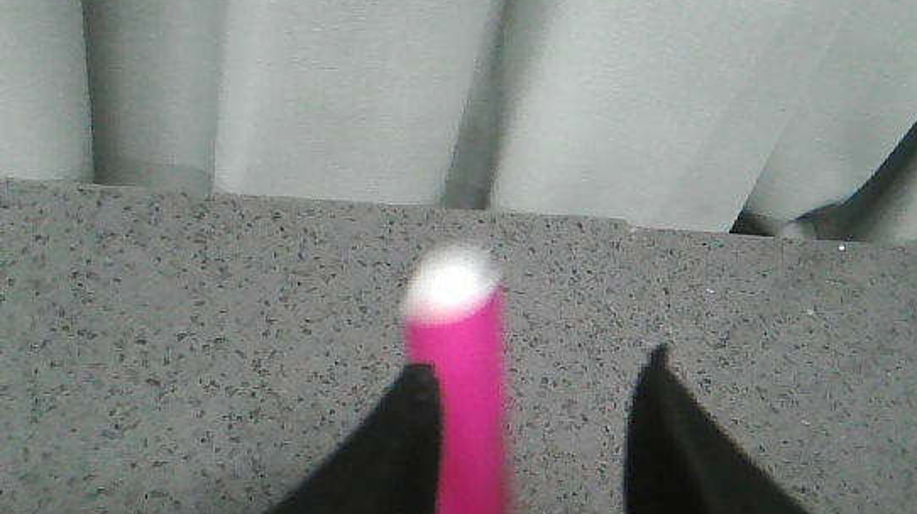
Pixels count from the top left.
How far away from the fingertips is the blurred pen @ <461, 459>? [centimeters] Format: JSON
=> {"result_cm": 3.0}
